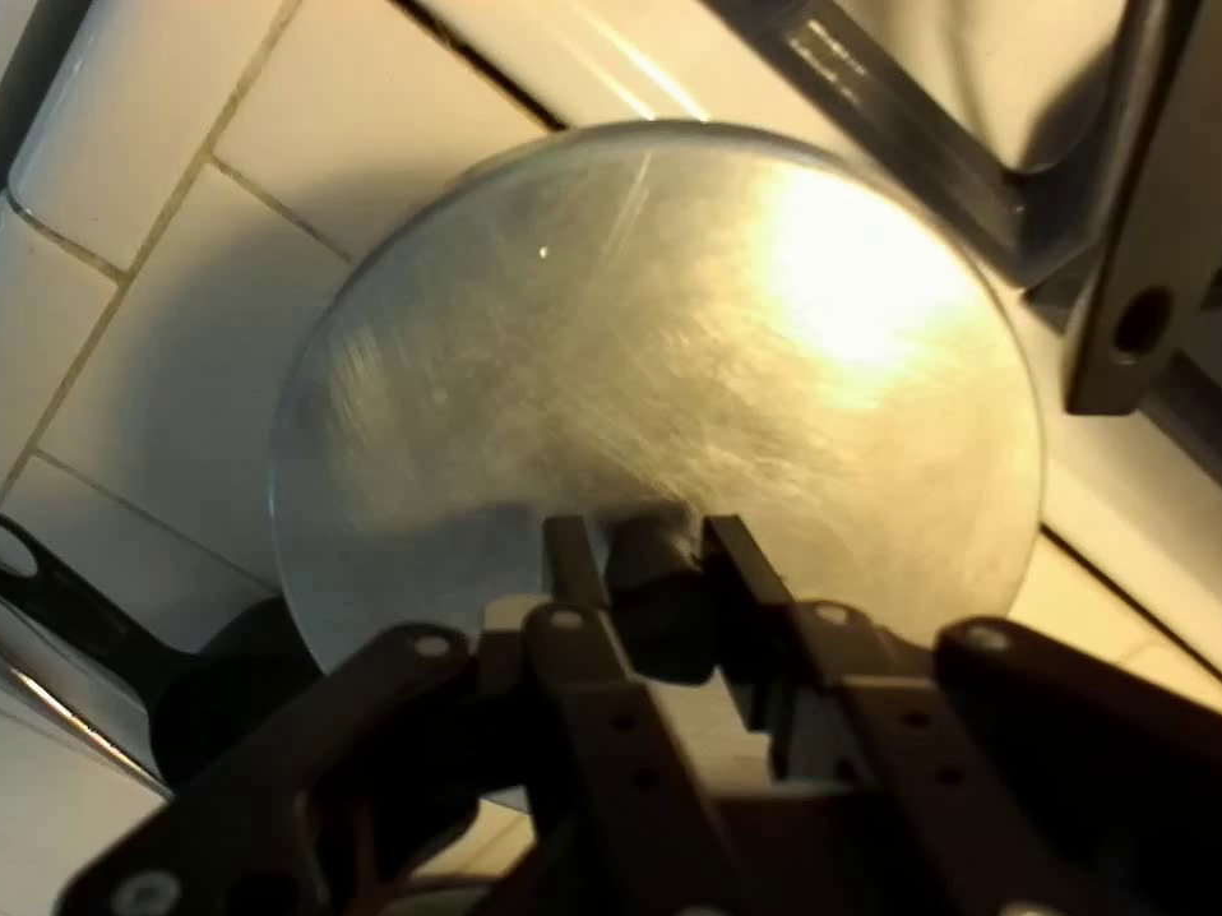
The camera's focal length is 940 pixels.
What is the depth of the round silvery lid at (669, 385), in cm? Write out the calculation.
True span ≈ 14.4 cm
Edges: (278, 404), (1029, 369)
Span in pixels = √((1029 - 278)² + (404 - 369)²) = 752 px
Depth = focal length × true span / span in pixels = 940 × 14.4 / 752 = 18.0 cm
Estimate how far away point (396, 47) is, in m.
0.235
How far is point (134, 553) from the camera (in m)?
0.312
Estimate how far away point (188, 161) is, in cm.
24.9
